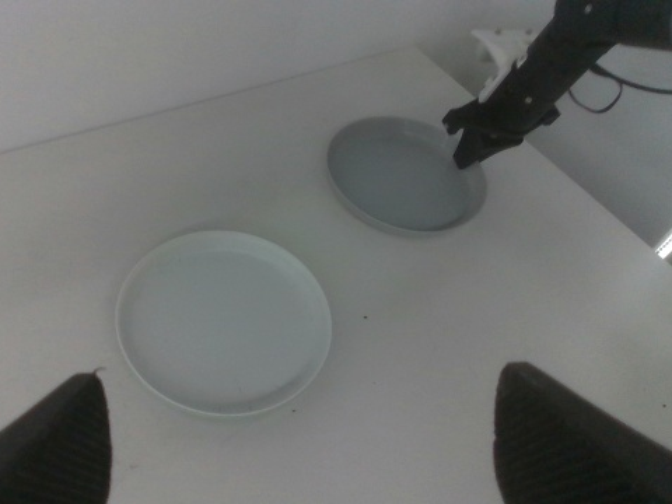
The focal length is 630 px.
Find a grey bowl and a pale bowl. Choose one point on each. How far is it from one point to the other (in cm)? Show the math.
Grey bowl: pixel (408, 177), depth ≈ 75.5 cm
Pale bowl: pixel (223, 321), depth ≈ 58.2 cm
Offset across the image ≈ 25.5 cm
Depth offset = 75.5 − 58.2 = 17.3 cm
Distance = √(offset across the image² + depth offset²) = √(25.5² + 17.3²) = 30.8 cm
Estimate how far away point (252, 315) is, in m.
0.59
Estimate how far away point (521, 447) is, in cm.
10.7
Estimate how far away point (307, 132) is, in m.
0.79
